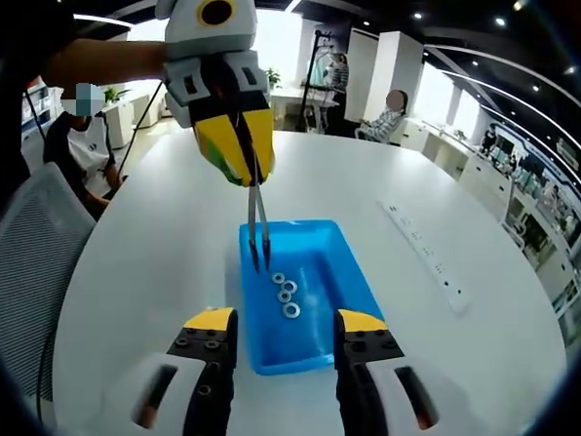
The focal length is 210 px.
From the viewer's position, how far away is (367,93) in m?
3.54

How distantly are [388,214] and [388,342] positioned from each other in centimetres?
36.1

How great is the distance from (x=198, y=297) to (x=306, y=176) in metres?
0.35

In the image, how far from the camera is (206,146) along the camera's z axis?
111 mm

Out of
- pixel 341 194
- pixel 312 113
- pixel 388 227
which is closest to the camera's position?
pixel 388 227

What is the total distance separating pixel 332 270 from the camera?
251mm

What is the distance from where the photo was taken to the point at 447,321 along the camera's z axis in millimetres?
204

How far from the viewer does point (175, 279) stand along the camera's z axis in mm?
216

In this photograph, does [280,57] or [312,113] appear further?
[280,57]

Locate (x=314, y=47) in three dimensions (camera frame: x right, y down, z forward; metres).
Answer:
(0.217, -1.513, 1.351)

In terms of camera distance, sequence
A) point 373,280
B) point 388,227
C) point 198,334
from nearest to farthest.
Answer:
1. point 198,334
2. point 373,280
3. point 388,227

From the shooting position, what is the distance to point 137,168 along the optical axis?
0.41 metres

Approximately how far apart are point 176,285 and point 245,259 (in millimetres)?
98

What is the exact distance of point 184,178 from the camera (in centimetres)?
39.4

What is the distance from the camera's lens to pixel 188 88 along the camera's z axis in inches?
4.30

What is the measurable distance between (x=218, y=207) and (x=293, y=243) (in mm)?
152

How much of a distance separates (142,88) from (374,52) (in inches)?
186.67

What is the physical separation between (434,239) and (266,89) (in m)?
0.40

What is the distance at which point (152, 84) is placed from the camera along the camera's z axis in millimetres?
2723

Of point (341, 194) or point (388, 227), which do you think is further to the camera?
point (341, 194)

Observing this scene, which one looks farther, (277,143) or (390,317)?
(277,143)

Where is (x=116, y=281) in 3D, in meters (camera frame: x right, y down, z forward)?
(-0.228, 0.083, 0.188)

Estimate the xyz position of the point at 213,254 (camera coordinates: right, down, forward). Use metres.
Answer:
(-0.103, 0.048, 0.258)
